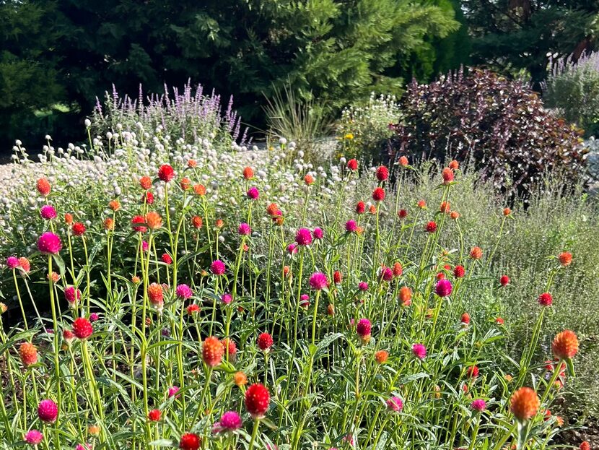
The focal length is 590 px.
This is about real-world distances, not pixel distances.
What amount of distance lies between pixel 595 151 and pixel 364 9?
4.32 metres

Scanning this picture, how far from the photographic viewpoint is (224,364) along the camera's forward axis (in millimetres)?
1064

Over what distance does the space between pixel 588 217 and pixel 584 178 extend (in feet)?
6.87

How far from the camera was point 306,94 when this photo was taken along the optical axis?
9102 millimetres

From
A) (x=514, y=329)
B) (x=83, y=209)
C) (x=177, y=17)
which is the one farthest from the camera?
(x=177, y=17)

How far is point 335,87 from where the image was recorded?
965 centimetres

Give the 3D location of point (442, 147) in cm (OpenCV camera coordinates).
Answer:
(130, -70, 535)

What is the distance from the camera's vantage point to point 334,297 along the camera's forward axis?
7.36 ft

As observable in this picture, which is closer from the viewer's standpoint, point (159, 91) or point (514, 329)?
point (514, 329)

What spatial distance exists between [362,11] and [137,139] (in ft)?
16.4

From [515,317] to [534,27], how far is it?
13607mm

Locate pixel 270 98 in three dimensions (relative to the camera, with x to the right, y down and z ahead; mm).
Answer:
(-464, -2003, 9328)

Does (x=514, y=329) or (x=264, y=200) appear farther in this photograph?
(x=264, y=200)

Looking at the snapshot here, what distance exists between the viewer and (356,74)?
376 inches

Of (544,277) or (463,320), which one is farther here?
(544,277)

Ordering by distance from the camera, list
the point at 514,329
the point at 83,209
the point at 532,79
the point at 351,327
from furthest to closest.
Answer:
the point at 532,79
the point at 83,209
the point at 514,329
the point at 351,327

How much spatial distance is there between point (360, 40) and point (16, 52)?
18.1 ft

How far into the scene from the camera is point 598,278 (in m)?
3.04

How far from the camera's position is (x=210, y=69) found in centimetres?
930

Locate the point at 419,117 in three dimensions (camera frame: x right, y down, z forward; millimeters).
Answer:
(1157, -1035, 5664)

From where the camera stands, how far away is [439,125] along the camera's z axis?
5508 mm

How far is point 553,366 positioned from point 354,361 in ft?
2.27

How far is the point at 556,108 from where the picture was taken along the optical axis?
32.7 ft
